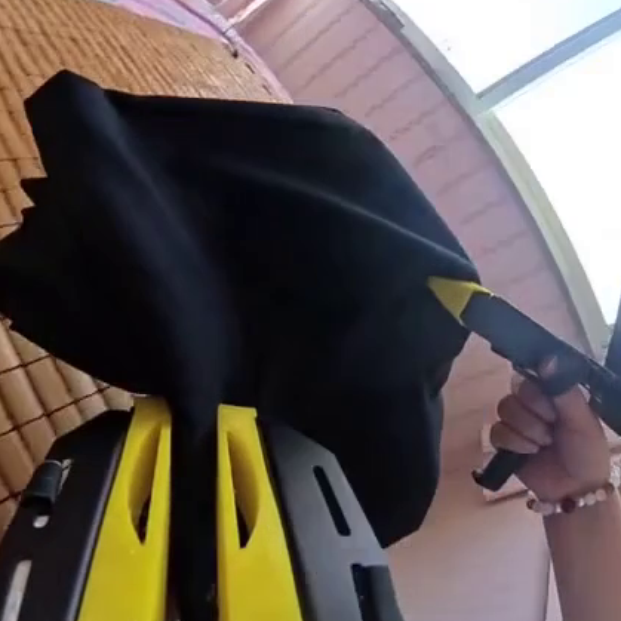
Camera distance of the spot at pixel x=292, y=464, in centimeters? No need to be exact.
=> Approximately 9 cm.
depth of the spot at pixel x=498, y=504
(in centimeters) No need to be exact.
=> Approximately 133 cm.
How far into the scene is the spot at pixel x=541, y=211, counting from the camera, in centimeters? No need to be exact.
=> Approximately 149 cm.
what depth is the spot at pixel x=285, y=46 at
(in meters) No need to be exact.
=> Approximately 1.57 m.
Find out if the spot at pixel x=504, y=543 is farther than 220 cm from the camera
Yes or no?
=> No.
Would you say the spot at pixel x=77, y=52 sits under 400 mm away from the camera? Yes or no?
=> No.
